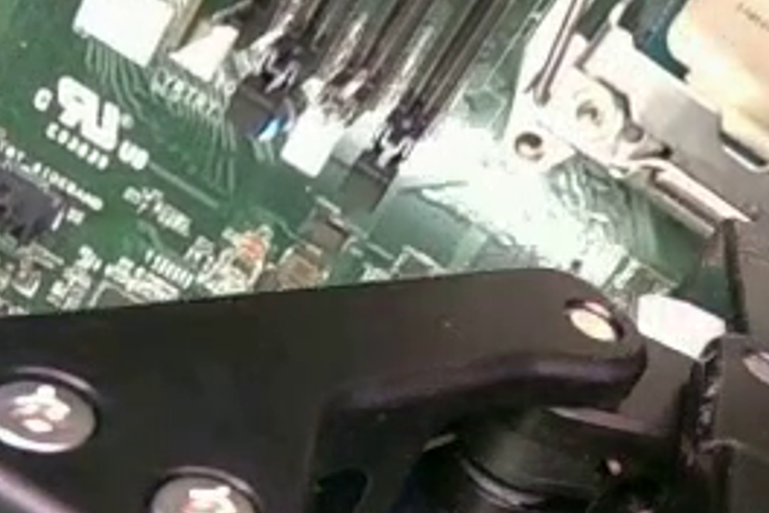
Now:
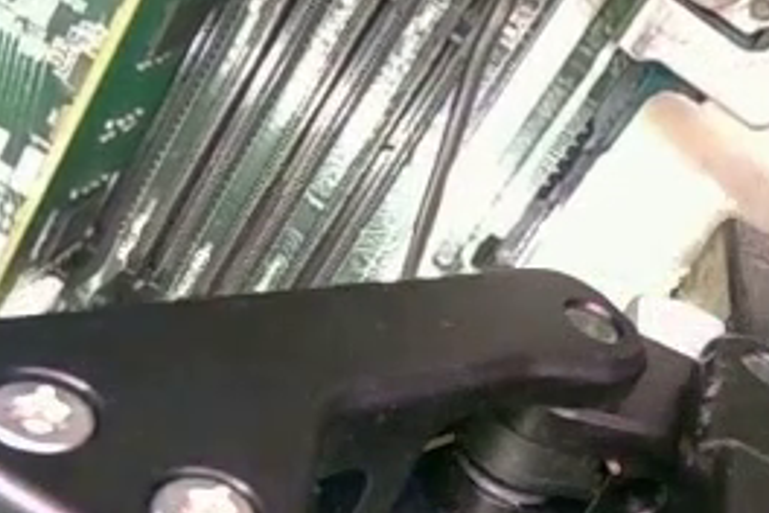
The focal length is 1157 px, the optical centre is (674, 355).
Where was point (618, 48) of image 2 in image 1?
out of view
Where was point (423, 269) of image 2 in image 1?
[564, 41]
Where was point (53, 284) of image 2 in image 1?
[230, 32]
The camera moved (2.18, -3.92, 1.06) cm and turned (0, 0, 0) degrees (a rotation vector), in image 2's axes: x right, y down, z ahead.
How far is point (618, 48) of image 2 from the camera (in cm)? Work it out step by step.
Same point in image 1: out of view, so can't triangulate
Depth by eye ≈ 16.2 cm
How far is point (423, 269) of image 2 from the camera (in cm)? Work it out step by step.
Same point in image 1: (564, 41)
Lens distortion: small
With the camera's turn undone = (564, 41) rotated by (0, 0, 0) degrees = (564, 41)
Disparity in y = 41 - 269 = -228 px
Pixels from centre = 41 - 355 = -314 px
Depth = (focal length × move down - pixels from centre × move ahead) / disparity = (1157 × (-3.92) - (-314) × 1.06) / (-228) = (-4535.44 - (-332.84)) / (-228) = -4202.6 / (-228) = 18.4 cm
